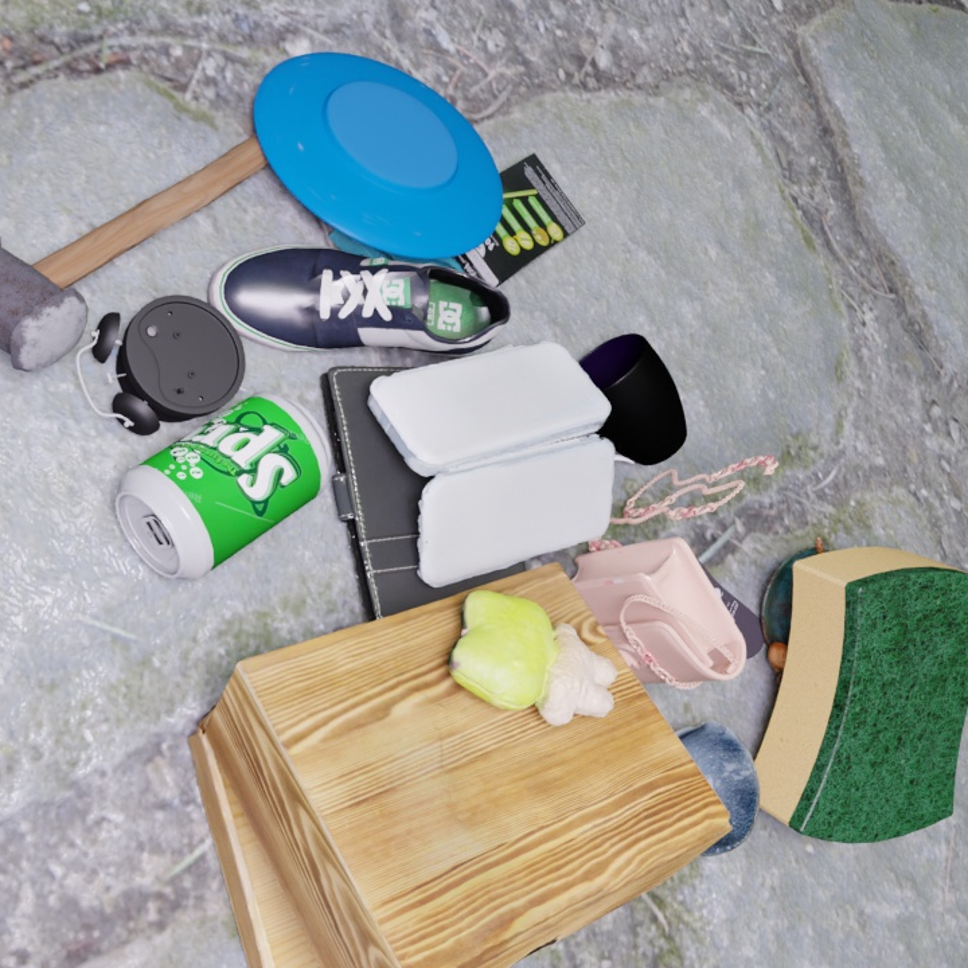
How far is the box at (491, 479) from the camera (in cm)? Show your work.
Opposite edges: (402, 459), (607, 397)
Physical size across the line of sight ~ 17.1 cm
Size in the image = sqrt((607 - 402)**2 + (459 - 397)**2) = 214 px
Focal length ~ 1230 px
Distance from the camera = focal length * physical size / size in the image = 1230 * 17.1 / 214 = 98.3 cm
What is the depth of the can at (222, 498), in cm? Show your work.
Opposite edges: (128, 544), (316, 426)
Physical size across the line of sight ~ 15.6 cm
Size in the image = sqrt((316 - 128)**2 + (544 - 426)**2) = 222 px
Distance from the camera = focal length * physical size / size in the image = 1230 * 15.6 / 222 = 86.4 cm
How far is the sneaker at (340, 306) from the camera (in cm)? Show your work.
Opposite edges: (208, 297), (508, 300)
Physical size across the line of sight ~ 23.2 cm
Size in the image = sqrt((508 - 208)**2 + (300 - 297)**2) = 300 px
Distance from the camera = focal length * physical size / size in the image = 1230 * 23.2 / 300 = 95.1 cm
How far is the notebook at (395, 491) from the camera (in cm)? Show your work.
Opposite edges: (374, 367), (445, 598)
Physical size across the line of sight ~ 19.4 cm
Size in the image = sqrt((445 - 374)**2 + (598 - 367)**2) = 242 px
Distance from the camera = focal length * physical size / size in the image = 1230 * 19.4 / 242 = 98.6 cm
